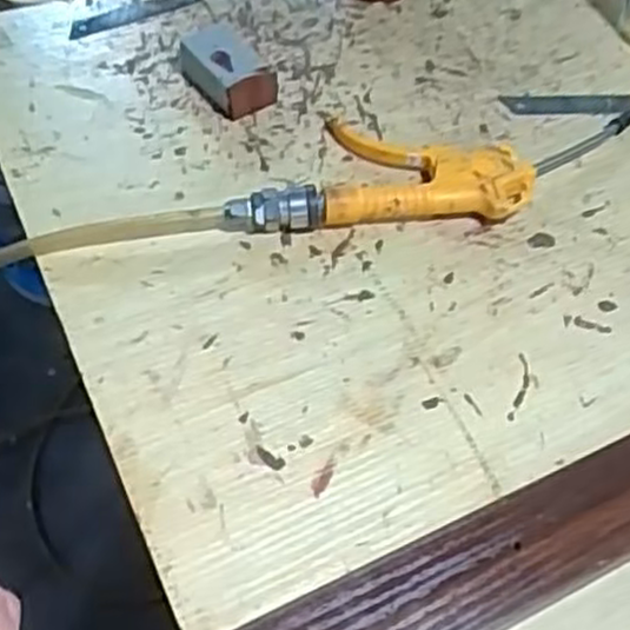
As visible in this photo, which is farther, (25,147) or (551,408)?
(25,147)

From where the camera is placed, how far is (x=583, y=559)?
1.212ft

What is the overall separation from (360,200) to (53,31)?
0.26 m

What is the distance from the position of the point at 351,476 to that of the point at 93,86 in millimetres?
304

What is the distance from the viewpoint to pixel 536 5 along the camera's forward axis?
2.048ft

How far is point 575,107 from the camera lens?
1.854ft

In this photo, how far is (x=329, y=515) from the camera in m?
0.39

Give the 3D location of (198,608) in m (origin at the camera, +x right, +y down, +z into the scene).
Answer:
(-0.047, 0.117, 0.363)

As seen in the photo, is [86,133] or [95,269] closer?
[95,269]

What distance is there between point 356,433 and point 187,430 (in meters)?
0.08

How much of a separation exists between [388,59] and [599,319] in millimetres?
230

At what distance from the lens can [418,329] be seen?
45.3 centimetres

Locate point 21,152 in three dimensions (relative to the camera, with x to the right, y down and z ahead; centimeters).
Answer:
(-17.0, -9.4, 51.3)

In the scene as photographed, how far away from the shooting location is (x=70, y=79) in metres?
0.55

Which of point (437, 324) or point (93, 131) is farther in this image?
point (93, 131)

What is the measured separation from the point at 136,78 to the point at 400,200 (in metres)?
0.20

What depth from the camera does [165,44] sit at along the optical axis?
578 mm

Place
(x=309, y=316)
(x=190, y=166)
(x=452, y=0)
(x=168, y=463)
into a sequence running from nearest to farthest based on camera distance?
(x=168, y=463) < (x=309, y=316) < (x=190, y=166) < (x=452, y=0)

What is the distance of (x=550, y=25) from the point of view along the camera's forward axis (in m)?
0.61

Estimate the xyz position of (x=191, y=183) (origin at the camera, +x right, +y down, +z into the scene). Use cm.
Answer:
(-7.1, -7.6, 50.9)

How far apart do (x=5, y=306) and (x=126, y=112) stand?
1.06 meters

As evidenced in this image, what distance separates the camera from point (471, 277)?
1.562 ft

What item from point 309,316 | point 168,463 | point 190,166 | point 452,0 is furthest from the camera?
point 452,0
